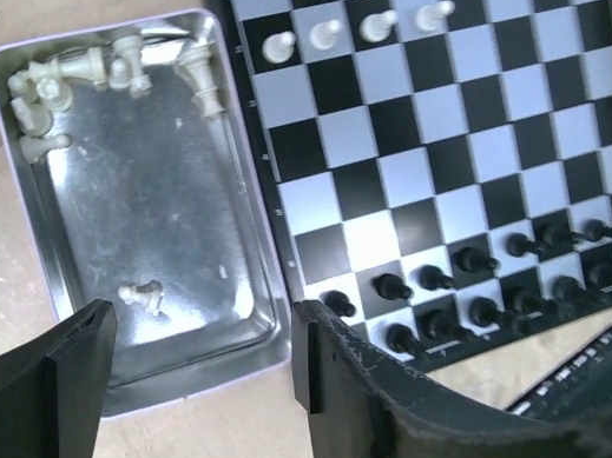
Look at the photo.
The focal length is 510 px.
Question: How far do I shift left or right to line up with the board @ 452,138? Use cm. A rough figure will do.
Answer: 14cm to the right.

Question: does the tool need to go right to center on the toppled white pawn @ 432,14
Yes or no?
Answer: Yes.

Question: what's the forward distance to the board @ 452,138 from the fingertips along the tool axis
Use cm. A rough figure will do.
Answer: 17cm.

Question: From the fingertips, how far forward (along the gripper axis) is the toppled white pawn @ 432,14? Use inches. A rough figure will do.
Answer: 9in.

